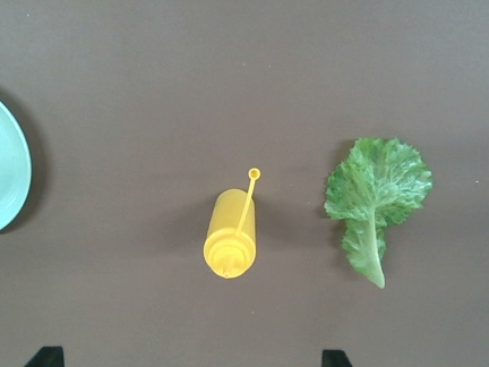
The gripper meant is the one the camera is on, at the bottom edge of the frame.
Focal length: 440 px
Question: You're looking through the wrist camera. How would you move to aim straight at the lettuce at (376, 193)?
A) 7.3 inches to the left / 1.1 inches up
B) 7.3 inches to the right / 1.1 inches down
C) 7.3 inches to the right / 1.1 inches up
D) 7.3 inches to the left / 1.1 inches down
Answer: C

